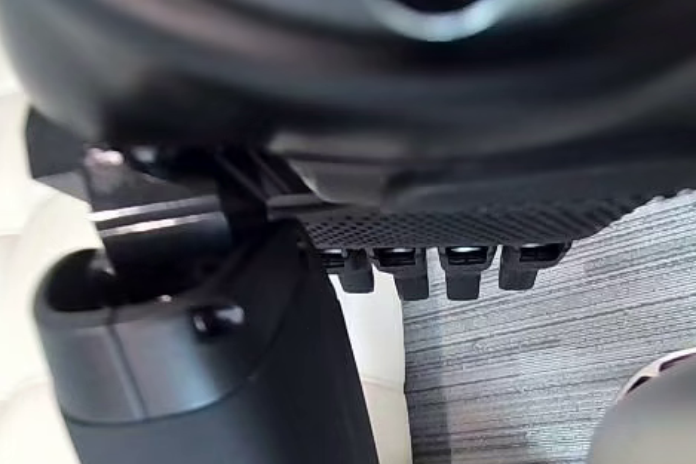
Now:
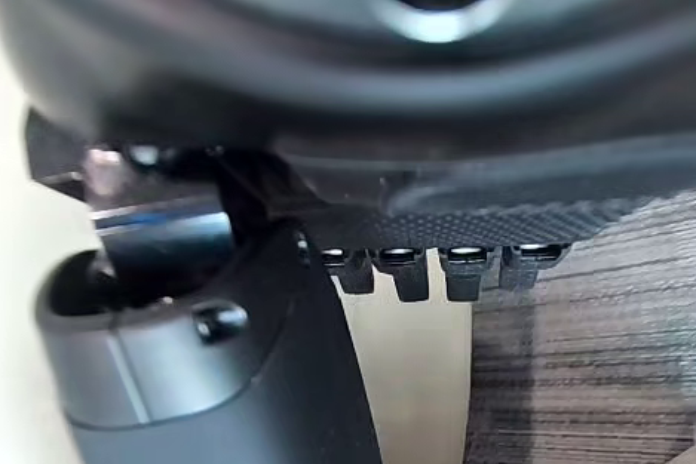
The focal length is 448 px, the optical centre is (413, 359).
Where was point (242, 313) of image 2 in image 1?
on the gripper
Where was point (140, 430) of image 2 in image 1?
on the gripper
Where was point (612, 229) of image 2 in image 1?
[484, 358]
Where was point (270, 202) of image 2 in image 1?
on the gripper
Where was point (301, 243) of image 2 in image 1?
on the gripper
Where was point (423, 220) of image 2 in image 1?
on the gripper
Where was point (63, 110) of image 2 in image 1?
on the gripper
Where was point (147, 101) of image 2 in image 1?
on the gripper
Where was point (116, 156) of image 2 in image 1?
on the gripper
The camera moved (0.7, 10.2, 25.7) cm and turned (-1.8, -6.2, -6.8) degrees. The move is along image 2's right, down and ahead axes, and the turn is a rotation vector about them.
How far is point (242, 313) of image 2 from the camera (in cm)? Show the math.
Match in image 1: it moves with the camera, so can't triangulate
Depth ≈ 4.9 cm
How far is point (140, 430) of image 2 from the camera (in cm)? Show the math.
Match in image 1: it moves with the camera, so can't triangulate
Depth ≈ 4.8 cm
